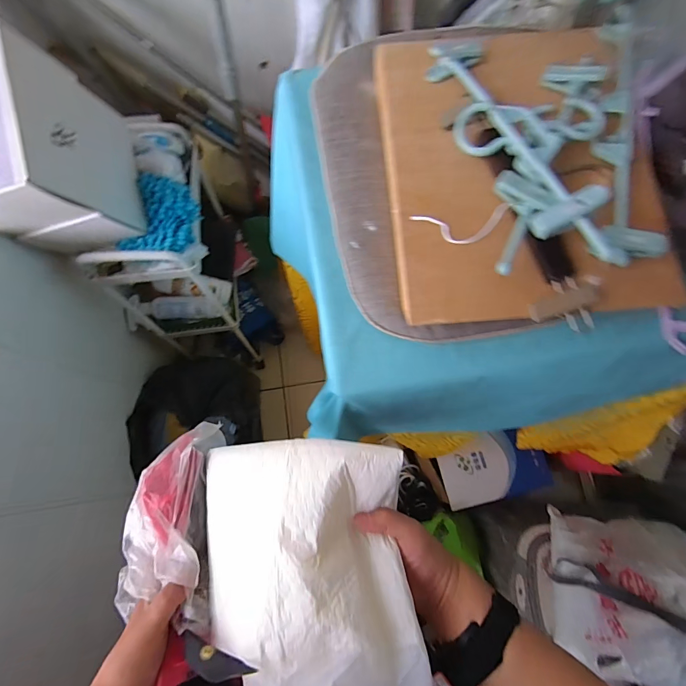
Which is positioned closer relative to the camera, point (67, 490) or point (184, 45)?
point (67, 490)

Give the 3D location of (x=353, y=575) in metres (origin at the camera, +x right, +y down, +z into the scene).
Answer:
(0.010, 0.196, 0.308)

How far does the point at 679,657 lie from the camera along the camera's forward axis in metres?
0.603

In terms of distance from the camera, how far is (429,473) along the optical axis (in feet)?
3.270

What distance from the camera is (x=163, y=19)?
0.788 m

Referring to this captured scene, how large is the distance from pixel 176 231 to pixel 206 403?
0.409 m

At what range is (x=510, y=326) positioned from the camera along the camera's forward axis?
40.6 cm

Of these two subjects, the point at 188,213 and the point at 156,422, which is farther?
the point at 156,422

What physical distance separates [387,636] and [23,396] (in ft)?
2.018

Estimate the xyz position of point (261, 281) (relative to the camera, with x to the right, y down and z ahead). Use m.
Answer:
(-0.241, -0.179, 1.178)

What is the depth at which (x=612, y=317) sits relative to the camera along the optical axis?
42.6 centimetres

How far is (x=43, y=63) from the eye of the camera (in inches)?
22.95

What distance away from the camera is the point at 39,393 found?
0.623 m

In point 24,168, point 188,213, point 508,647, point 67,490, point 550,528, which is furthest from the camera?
point 550,528

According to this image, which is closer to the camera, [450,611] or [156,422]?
[450,611]

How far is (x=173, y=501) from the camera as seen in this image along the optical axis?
0.364m

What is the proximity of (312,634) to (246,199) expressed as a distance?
1.018 metres

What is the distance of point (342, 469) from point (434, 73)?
46.6cm

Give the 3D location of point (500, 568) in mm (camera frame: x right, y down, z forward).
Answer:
(393, 561, 885)

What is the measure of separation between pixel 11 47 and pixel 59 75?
2.67 inches

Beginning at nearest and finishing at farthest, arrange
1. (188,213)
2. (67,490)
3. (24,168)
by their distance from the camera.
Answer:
(24,168), (67,490), (188,213)

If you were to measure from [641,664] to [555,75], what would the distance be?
3.231ft

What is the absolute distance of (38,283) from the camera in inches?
25.91
